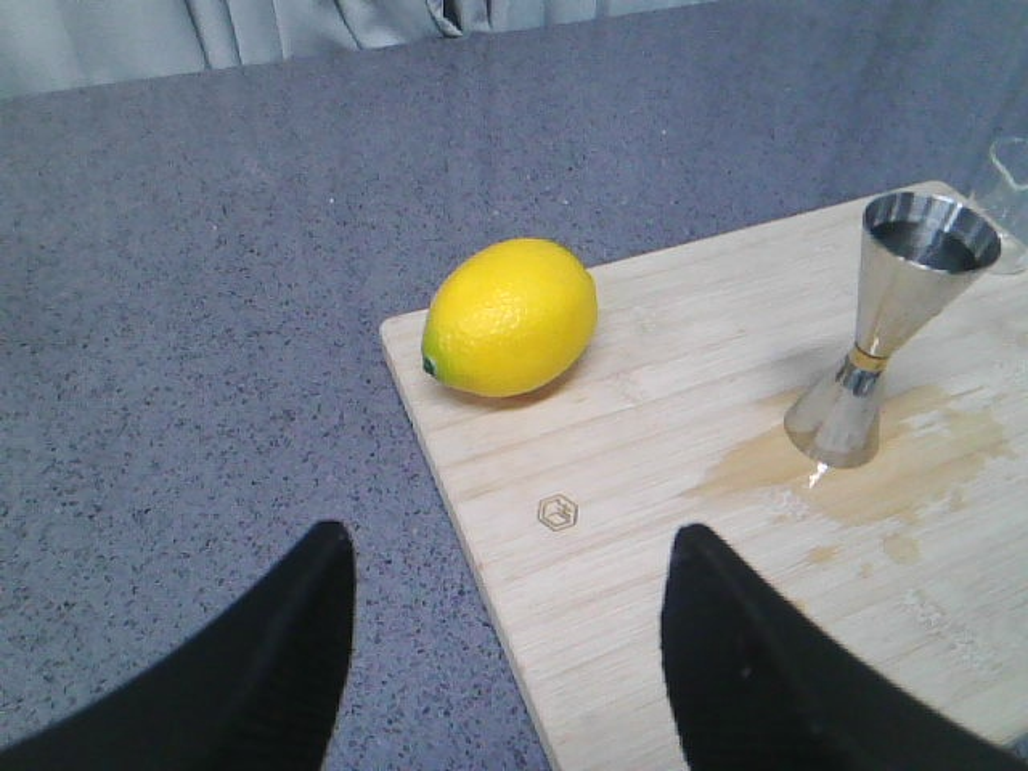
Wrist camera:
> Claim one: the lemon sits left of the jigger. Claim two: the lemon sits right of the jigger. Which claim is false, the second claim or the first claim? Format: JSON
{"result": "the second claim"}
> Which direction, left or right in the image, do you nudge the jigger to move it nearer the lemon? Format: JSON
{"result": "left"}
> Hit the wooden board at (x=901, y=553) sideways toward the nearest side edge of the frame. Which way is that, left or right? Format: JSON
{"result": "right"}
